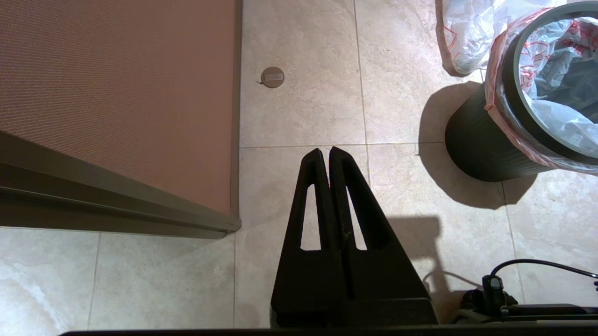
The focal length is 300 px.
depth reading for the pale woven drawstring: Not visible.
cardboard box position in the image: Cardboard box not visible.
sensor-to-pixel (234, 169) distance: 69.7 cm.
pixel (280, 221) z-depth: 70.0 cm.
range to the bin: 59.4 cm.
